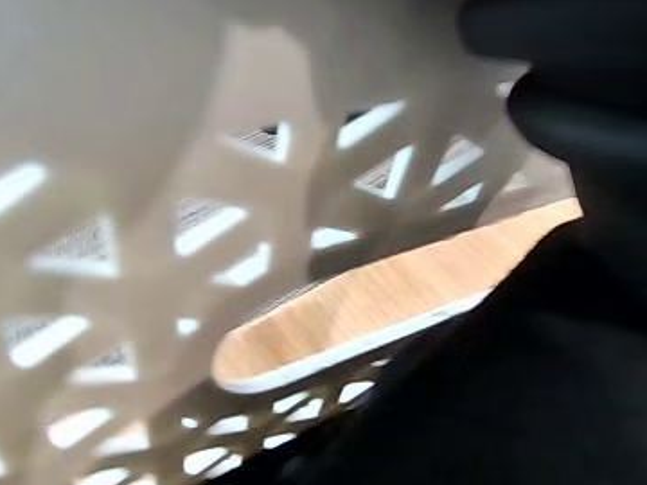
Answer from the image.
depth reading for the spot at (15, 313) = 6 cm.
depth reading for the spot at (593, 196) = 7 cm.
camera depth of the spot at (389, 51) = 7 cm.
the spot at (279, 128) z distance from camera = 7 cm.
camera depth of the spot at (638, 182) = 6 cm.
